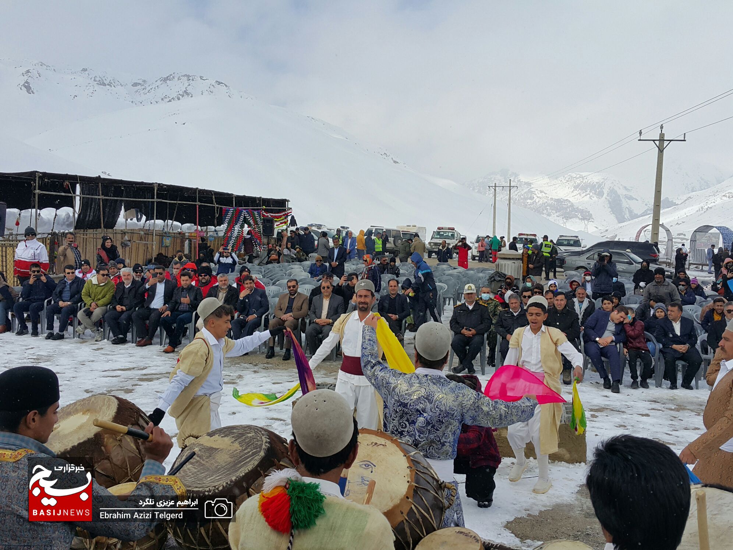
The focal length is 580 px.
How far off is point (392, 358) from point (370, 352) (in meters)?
1.25

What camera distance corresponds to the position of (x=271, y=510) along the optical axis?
1876 mm

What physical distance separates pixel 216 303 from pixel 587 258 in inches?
949

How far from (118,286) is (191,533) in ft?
28.8

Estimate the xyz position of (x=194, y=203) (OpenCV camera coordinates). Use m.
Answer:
(-6.35, -2.63, 21.50)

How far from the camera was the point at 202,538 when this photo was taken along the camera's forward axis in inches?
118

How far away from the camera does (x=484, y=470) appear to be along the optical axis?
4477 mm

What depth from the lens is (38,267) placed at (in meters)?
11.3

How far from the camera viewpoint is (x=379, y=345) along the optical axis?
16.6 ft

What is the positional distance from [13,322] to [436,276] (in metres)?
9.59

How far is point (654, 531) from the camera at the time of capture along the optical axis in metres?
1.76

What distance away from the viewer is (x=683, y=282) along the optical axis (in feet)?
39.0

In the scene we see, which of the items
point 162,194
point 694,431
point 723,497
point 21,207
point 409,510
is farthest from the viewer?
point 162,194

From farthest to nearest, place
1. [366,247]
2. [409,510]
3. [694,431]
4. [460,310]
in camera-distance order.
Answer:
[366,247]
[460,310]
[694,431]
[409,510]

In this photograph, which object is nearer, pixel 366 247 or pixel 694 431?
pixel 694 431

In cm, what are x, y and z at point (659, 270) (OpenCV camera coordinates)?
(552, -9, 1096)

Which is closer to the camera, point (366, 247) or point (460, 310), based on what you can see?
point (460, 310)

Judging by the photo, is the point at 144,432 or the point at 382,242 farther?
the point at 382,242

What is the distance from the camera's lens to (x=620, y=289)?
13.0m

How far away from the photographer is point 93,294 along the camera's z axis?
427 inches

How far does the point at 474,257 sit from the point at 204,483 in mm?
32807

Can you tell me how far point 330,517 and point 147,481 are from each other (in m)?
0.92

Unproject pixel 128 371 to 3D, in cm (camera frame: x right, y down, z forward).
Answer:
(-352, 142, 859)
